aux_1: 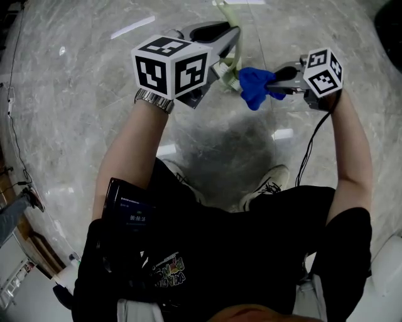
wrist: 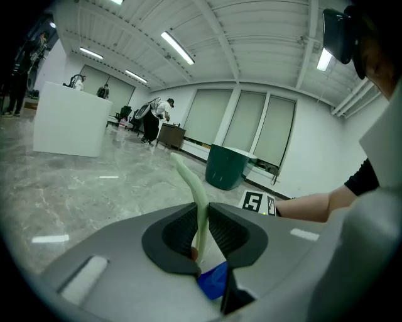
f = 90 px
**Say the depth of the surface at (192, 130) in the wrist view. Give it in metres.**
3.14

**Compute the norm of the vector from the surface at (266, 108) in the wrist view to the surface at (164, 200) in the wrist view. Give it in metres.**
2.92

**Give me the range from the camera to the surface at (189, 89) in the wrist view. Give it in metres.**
3.28

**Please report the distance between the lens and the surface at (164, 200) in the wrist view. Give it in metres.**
0.59

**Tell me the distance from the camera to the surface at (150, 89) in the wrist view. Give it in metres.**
4.47

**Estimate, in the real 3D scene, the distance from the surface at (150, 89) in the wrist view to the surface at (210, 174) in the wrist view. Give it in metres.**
6.21

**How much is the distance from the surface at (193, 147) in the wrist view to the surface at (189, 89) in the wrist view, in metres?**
2.49

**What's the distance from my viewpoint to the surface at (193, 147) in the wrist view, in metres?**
2.94

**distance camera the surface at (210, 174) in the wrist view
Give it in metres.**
1.19

